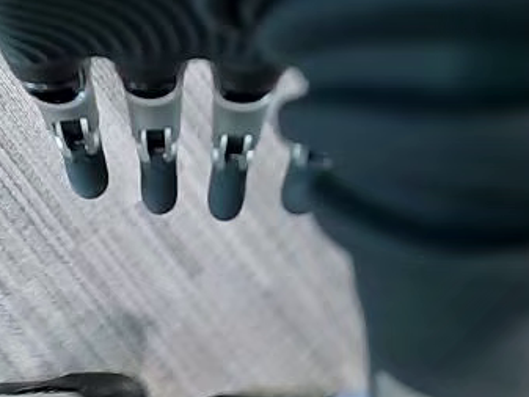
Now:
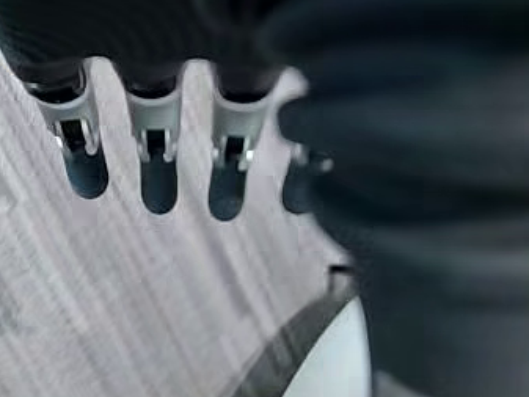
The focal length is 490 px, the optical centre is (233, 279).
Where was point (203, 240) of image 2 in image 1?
hidden
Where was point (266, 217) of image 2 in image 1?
hidden
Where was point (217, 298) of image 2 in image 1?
hidden
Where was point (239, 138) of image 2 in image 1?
on the gripper
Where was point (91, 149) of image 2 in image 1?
on the gripper
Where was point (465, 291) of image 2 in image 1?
on the gripper
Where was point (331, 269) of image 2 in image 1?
out of view
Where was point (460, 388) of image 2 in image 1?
on the gripper
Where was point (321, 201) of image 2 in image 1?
on the gripper
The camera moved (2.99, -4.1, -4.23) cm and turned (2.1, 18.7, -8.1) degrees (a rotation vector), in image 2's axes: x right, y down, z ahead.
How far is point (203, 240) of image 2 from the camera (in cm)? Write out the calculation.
Match in image 1: hidden, so can't triangulate
Depth ≈ 77.6 cm
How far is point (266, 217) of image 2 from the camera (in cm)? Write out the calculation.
Match in image 1: hidden, so can't triangulate
Depth ≈ 86.1 cm
